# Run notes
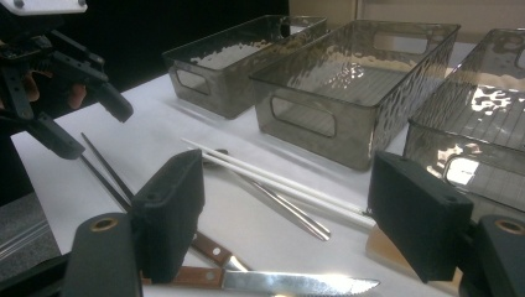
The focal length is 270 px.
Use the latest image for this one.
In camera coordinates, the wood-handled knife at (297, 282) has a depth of 18.9cm.
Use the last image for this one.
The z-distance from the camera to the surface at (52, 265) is 6.3cm.
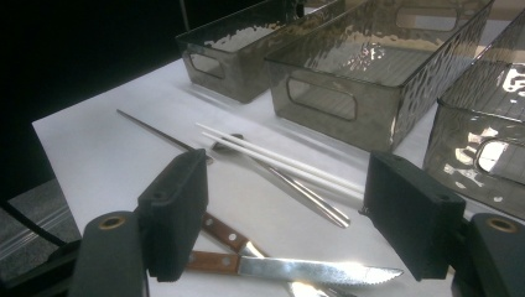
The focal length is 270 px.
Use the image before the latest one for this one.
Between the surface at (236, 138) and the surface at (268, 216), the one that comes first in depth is the surface at (268, 216).
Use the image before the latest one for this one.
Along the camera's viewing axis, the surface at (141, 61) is 114.9cm out.
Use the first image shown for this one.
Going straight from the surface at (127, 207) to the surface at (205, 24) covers 114.3cm.
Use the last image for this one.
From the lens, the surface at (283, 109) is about 32.5cm away.
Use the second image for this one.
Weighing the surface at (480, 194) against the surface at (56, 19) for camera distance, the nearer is the surface at (480, 194).
